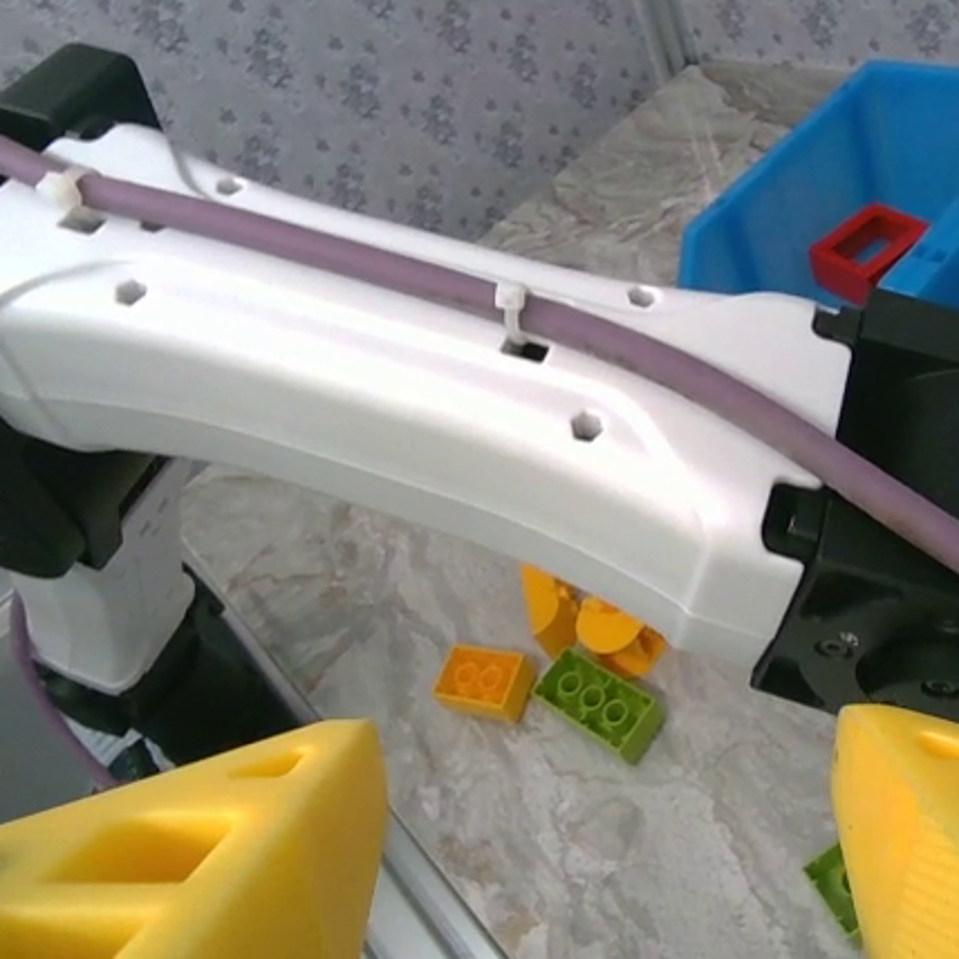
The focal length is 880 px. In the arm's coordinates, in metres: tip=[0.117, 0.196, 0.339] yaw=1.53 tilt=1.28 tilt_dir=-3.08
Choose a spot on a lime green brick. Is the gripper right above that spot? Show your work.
Lime green brick: at (825, 870)
Going straight down, the gripper lands: below the image
Gap right in the image ≈ -0.014 m
Gap up in the image ≈ 0.091 m
Image right, in the arm's axes = (cos(yaw), sin(yaw)) = (cos(1.53), sin(1.53)) = (0.041, 0.999)
Image up, in the arm's axes = (-sin(yaw), cos(yaw)) = (-0.999, 0.041)
Move = gap right · image right + gap up · image up = -0.014 · (0.041, 0.999) + 0.091 · (-0.999, 0.041) = (-0.091, -0.010) m
Target = tip + move = (0.117, 0.196) + (-0.091, -0.010) = (0.026, 0.186) m
Distance to move = √((-0.091)² + (-0.010)²) = 0.092 m
Lined up (within 0.02 m)? 0.092 ≥ 0.02, so no
